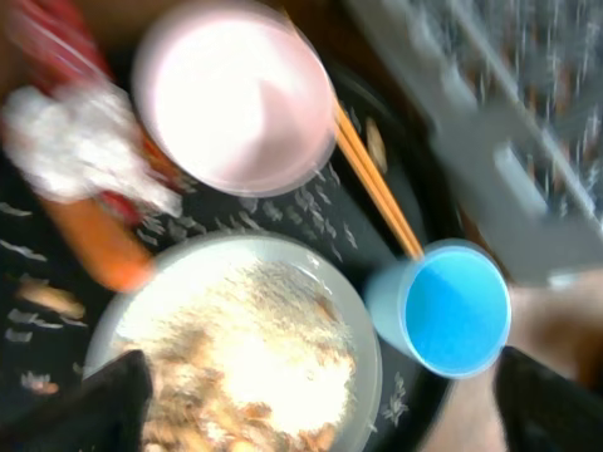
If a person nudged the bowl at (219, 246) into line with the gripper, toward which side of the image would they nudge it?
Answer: right
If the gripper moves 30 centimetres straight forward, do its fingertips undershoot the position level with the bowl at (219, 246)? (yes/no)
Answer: No
